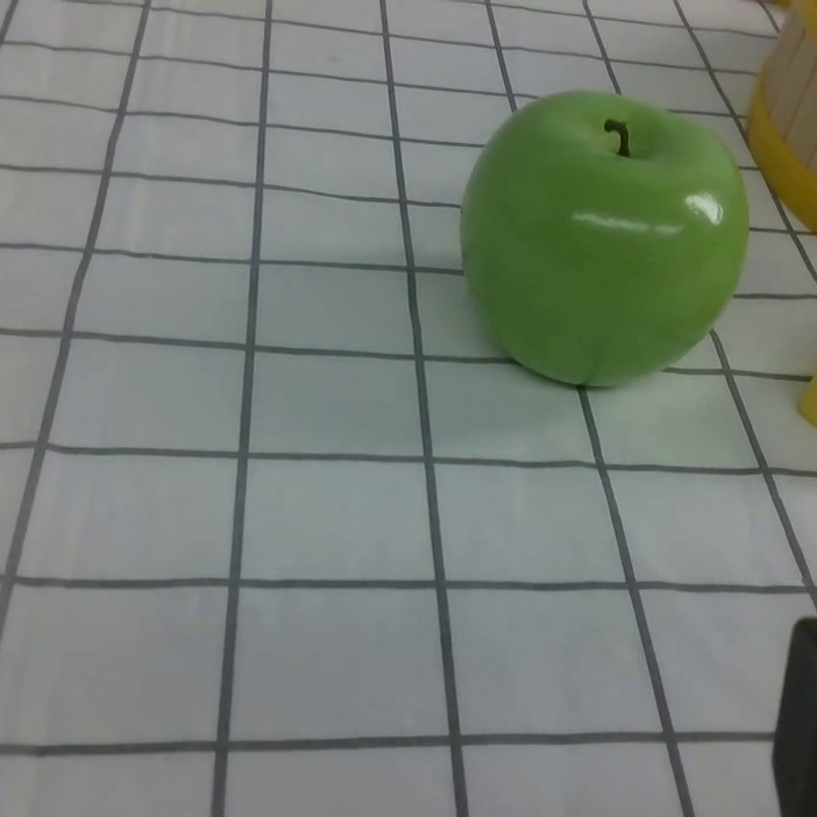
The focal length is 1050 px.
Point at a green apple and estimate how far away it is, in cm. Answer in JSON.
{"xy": [604, 201], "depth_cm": 25.9}
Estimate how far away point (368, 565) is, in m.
0.249
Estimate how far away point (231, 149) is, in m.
0.357
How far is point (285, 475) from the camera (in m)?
0.263
